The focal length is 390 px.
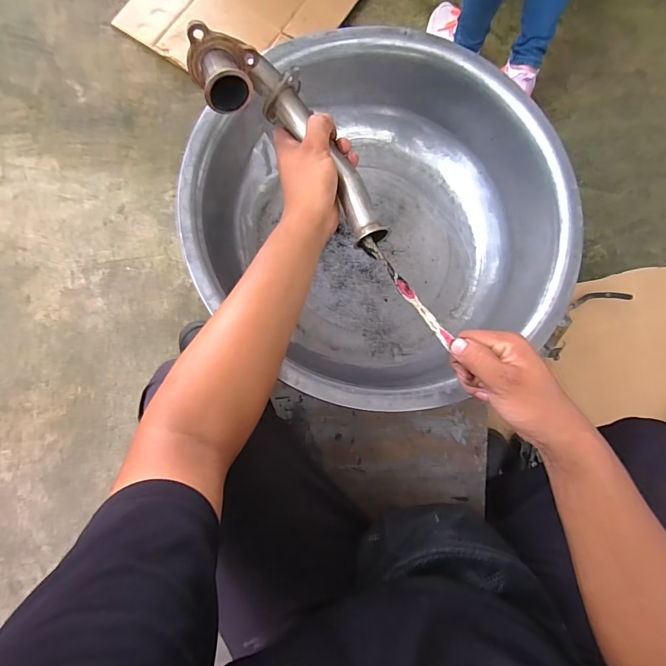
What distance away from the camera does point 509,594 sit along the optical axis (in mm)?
383

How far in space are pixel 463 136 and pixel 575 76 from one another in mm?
930

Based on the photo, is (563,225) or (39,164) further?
(39,164)

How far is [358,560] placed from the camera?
43.4 centimetres

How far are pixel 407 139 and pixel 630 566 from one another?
61.5cm

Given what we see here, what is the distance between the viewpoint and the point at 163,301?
945 mm

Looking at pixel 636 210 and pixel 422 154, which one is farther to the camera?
pixel 636 210

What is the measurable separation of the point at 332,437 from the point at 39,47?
1.195 m

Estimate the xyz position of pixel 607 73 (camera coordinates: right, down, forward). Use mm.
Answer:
(838, -793, 1184)

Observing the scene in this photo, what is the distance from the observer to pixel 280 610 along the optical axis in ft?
1.265

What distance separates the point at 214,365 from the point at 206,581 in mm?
155

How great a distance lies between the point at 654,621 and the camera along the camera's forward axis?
29.0 cm

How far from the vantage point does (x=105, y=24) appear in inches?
39.19

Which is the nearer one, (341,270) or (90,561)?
(90,561)

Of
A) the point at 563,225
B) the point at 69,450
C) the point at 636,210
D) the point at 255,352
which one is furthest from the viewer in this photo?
the point at 636,210

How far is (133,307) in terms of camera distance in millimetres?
921

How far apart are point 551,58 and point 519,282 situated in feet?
3.217

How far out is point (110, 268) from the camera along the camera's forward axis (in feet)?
3.021

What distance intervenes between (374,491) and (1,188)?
107.8 cm

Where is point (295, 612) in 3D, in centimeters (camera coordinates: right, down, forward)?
(-3.7, 27.5, 38.3)

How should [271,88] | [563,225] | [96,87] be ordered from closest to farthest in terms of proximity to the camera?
[271,88], [563,225], [96,87]

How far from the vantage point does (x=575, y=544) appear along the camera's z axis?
0.340 meters

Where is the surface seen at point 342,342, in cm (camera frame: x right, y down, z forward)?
(1.4, 1.5, 60.0)
